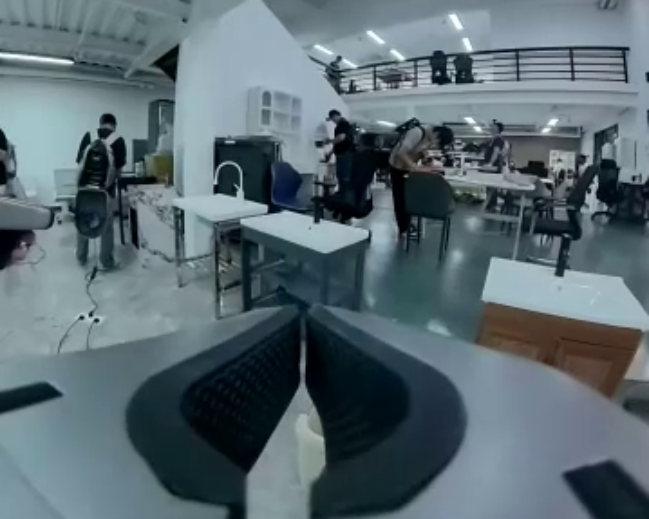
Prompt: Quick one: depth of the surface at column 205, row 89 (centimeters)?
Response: About 224.7 centimeters from the camera.

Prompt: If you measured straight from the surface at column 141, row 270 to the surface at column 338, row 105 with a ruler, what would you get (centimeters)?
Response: Around 474.3 centimeters.

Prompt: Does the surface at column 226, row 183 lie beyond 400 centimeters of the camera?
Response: No.

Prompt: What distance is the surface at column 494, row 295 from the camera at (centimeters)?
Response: Somewhere near 91.4 centimeters.

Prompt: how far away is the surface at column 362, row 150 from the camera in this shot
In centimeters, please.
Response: About 234.6 centimeters from the camera.

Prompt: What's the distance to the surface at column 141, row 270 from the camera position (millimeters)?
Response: The camera is 2482 millimeters from the surface at column 141, row 270.

